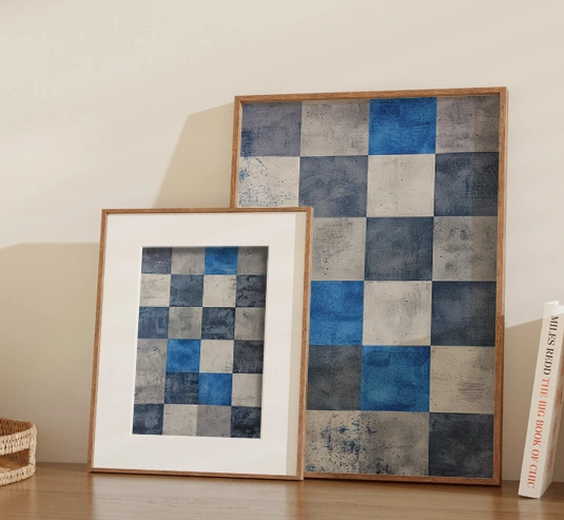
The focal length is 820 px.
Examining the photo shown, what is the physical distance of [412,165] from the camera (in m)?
1.37

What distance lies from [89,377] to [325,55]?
28.2 inches

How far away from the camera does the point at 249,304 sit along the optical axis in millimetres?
1359

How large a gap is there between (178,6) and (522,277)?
0.78 m

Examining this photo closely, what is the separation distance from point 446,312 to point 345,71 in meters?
0.46

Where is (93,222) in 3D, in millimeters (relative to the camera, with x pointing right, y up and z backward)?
(-348, 70, -1509)

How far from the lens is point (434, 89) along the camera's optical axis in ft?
4.54

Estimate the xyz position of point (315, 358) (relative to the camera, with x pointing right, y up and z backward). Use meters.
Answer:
(0.06, -0.16, -1.36)

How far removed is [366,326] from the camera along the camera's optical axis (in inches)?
53.3

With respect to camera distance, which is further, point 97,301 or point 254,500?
point 97,301

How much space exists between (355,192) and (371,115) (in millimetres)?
136

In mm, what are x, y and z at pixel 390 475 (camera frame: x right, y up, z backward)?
(174, -344, -1305)

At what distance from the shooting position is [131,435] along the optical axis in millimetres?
1351

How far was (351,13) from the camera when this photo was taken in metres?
1.45

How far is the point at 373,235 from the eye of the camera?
53.8 inches

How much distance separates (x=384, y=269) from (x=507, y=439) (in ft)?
1.13

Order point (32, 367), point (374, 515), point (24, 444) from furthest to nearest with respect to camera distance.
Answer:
point (32, 367), point (24, 444), point (374, 515)

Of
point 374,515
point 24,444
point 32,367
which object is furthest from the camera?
point 32,367

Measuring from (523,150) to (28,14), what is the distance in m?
0.95

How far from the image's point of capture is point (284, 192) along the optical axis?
141 centimetres

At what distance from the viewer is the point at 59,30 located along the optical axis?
1547 mm

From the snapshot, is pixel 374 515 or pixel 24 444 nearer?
pixel 374 515
